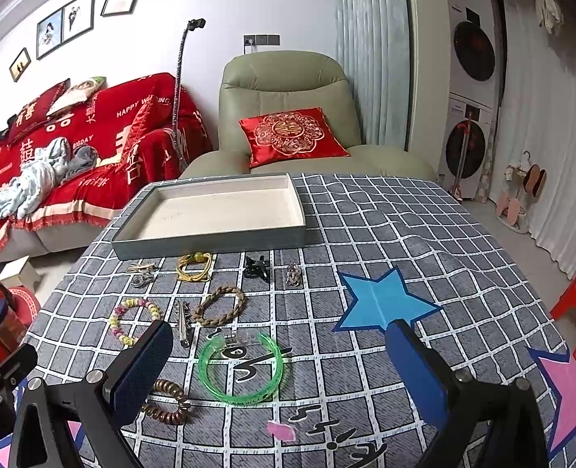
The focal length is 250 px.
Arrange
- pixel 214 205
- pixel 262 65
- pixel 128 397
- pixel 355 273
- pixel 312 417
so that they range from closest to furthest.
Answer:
pixel 128 397
pixel 312 417
pixel 355 273
pixel 214 205
pixel 262 65

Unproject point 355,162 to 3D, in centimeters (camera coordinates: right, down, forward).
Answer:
(26.6, -28.4, 94.2)

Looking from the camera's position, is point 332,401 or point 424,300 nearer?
point 332,401

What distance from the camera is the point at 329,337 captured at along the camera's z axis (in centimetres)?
22.8

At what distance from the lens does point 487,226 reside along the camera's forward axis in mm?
1485

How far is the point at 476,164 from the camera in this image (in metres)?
1.574

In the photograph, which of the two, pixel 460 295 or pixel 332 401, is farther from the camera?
pixel 460 295

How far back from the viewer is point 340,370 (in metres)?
0.197

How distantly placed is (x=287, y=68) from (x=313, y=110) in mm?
324

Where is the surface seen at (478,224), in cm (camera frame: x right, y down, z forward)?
(39.6, -2.8, 41.1)

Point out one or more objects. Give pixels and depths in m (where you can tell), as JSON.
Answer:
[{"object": "braided brown bracelet", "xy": [221, 305]}, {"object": "black clip", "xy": [257, 266], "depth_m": 0.298}, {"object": "pink-yellow bead bracelet", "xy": [131, 319]}, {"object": "green armchair", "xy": [284, 106], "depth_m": 1.219}, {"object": "green bangle", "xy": [241, 366]}, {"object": "metal clip", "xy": [183, 323], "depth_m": 0.232}]

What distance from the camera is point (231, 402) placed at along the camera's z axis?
165mm

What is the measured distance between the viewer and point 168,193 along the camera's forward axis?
48.9 centimetres

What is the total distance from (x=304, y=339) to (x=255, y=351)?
0.048 m

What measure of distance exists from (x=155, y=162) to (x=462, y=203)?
220.7 cm

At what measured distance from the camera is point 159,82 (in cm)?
125.1

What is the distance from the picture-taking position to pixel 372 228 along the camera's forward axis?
390 millimetres

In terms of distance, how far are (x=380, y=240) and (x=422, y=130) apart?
1138mm
